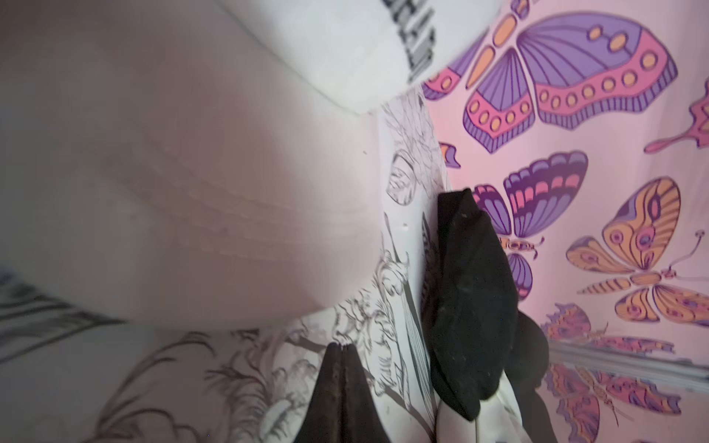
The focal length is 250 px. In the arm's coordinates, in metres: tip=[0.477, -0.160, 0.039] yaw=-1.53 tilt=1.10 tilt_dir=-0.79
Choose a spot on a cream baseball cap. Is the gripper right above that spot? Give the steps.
Cream baseball cap: pixel (126, 234)
Going straight down, the gripper lands at: (298, 345)
Gap right in the picture ~ -0.063 m
Gap up in the picture ~ 0.041 m
Picture right, in the arm's axes = (cos(yaw), sin(yaw)) = (cos(-1.53), sin(-1.53)) = (0.041, -0.999)
Picture up, in the arm's axes = (-sin(yaw), cos(yaw)) = (0.999, 0.041)
Move = gap right * picture right + gap up * picture up = -0.063 * (0.041, -0.999) + 0.041 * (0.999, 0.041) = (0.038, 0.065) m
Target = tip + move = (0.477, -0.160) + (0.038, 0.065) = (0.515, -0.095) m
Length of the move = sqrt(0.038**2 + 0.065**2) = 0.075 m
Lined up (within 0.02 m)? 0.075 >= 0.02, so no
